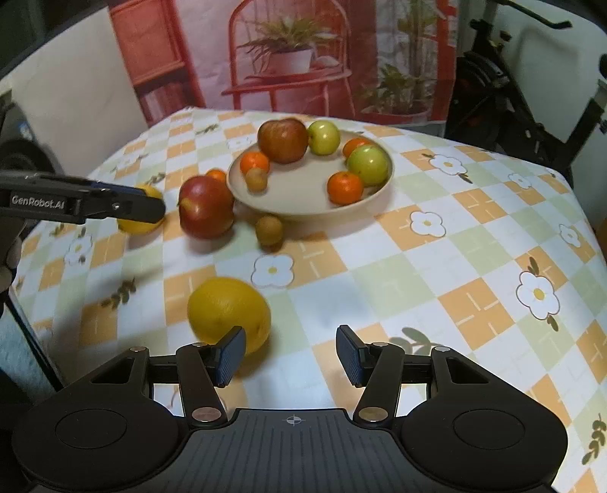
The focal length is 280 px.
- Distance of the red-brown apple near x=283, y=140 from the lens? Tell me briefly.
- Roughly 321 mm from the viewpoint.
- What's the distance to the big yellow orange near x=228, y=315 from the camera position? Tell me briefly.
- 152 mm from the camera.
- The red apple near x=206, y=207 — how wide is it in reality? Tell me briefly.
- I'd estimate 54 mm.
